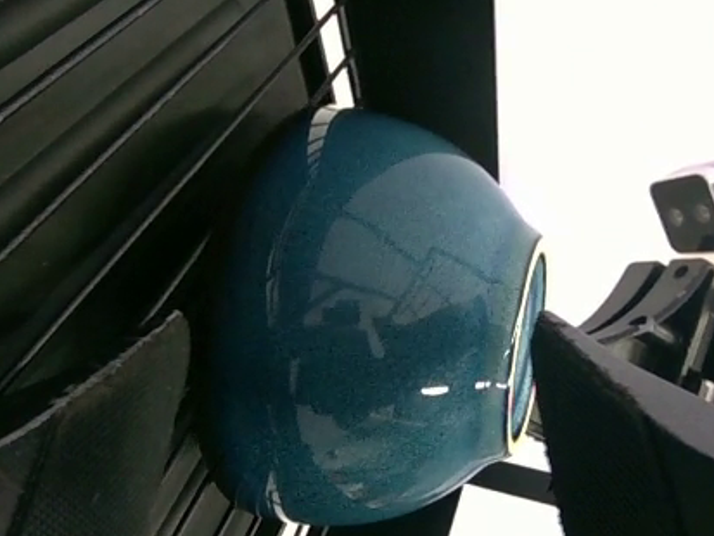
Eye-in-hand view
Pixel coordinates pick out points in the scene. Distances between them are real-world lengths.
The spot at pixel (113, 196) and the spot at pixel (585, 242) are 21.1 inches apart.
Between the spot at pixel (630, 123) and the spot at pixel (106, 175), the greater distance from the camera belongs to the spot at pixel (630, 123).
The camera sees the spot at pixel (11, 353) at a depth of 5.9 inches.
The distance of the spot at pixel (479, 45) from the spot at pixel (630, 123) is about 16.5 inches.
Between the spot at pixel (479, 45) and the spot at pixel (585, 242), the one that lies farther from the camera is the spot at pixel (585, 242).
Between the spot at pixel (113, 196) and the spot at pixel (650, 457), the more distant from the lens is the spot at pixel (113, 196).
